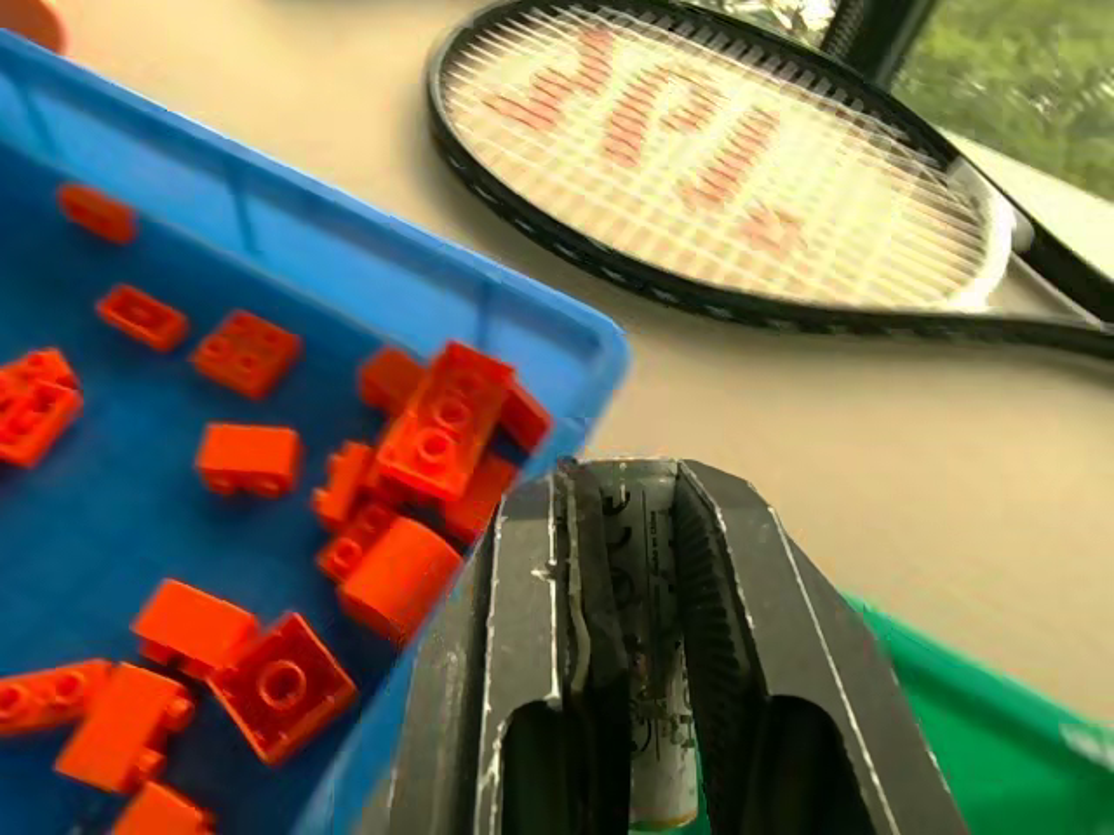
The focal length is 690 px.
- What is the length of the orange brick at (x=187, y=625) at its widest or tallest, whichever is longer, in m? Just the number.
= 0.032
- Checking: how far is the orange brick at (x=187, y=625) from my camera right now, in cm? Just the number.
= 20.7
